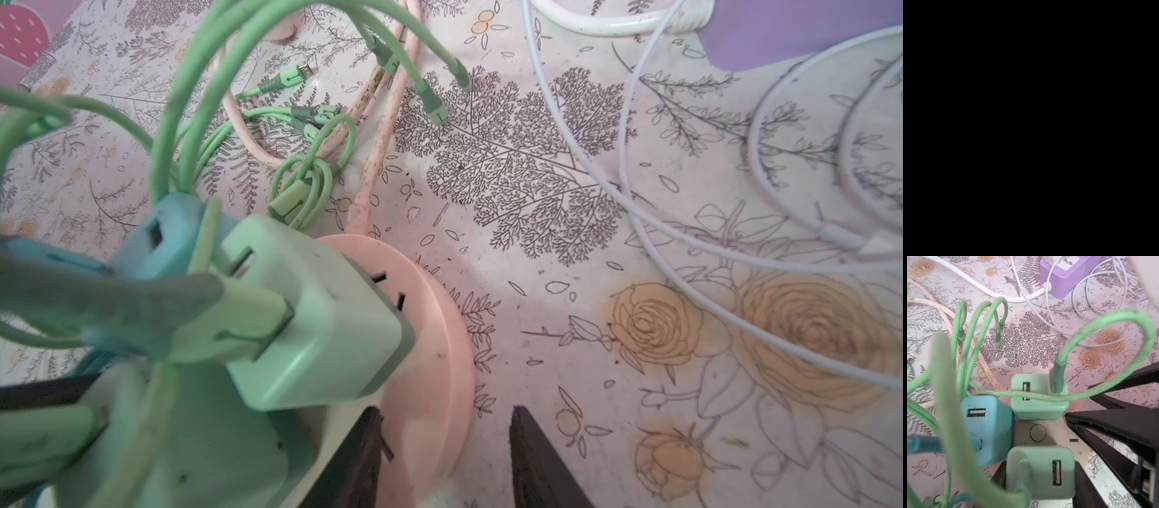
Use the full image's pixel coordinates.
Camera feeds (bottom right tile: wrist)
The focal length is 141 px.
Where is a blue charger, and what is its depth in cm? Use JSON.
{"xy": [987, 428], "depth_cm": 9.6}
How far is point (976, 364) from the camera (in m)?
0.182
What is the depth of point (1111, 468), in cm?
10.3
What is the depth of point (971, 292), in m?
0.221
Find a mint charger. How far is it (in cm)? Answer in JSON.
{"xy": [1036, 397], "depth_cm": 9.8}
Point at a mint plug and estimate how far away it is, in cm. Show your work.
Pixel: (1041, 471)
Edge pixels: (1006, 472), (1074, 472)
Apparent span = 1074 - 1006 = 68 px
Real span ≈ 3.9 cm
Depth = focal length · real span / apparent span = 141 · 3.9 / 68 = 8.1 cm
